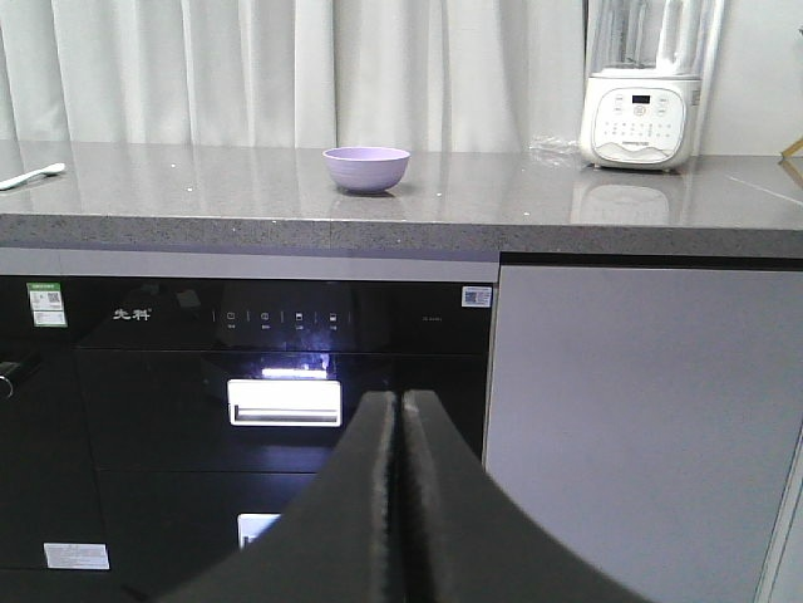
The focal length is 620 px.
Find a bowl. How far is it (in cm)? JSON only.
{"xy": [358, 168], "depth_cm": 89.7}
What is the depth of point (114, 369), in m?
0.893
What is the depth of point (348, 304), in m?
0.858
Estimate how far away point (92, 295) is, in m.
0.853
